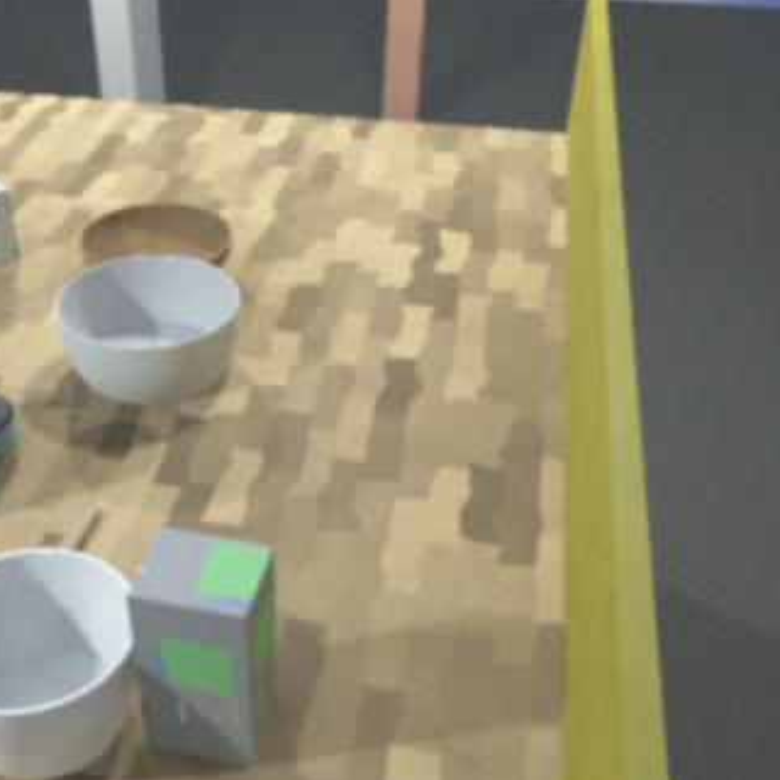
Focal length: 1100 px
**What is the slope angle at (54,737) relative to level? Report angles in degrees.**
83

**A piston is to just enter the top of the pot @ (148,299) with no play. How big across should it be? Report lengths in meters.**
0.184

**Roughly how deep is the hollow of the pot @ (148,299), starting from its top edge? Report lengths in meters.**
0.073

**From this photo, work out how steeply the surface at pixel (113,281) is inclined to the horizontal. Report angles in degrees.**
86

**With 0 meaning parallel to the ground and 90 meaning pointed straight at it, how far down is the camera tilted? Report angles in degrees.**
34

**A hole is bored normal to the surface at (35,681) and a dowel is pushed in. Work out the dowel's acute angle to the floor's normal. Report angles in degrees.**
0

